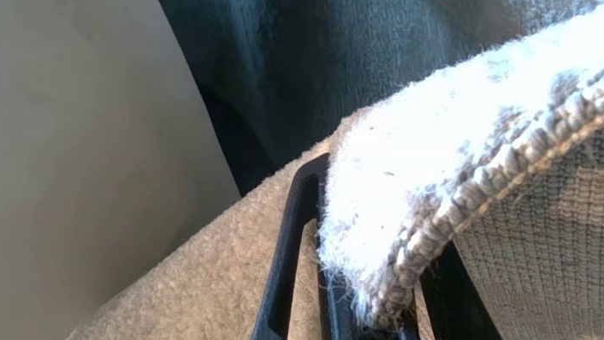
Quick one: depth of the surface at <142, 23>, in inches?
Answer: Around 8.6 in.
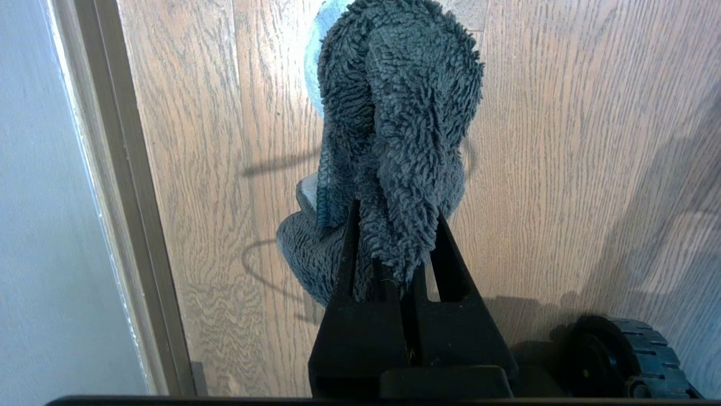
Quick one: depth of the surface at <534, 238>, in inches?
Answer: Around 18.1 in.
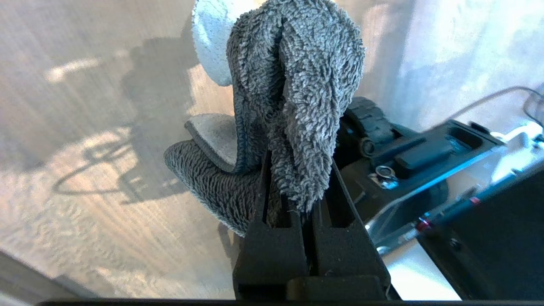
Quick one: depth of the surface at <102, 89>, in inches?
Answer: Around 13.3 in.
